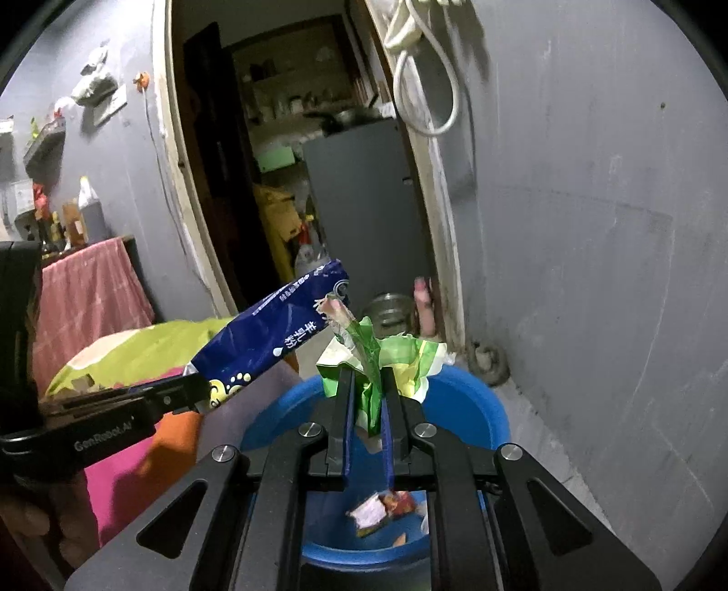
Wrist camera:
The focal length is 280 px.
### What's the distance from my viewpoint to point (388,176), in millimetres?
About 1033mm

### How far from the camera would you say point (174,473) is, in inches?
About 5.6in

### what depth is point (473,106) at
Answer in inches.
About 20.8in

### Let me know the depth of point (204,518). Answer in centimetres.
About 4.0cm

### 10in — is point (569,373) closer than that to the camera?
Nope

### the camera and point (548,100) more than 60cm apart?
Nope

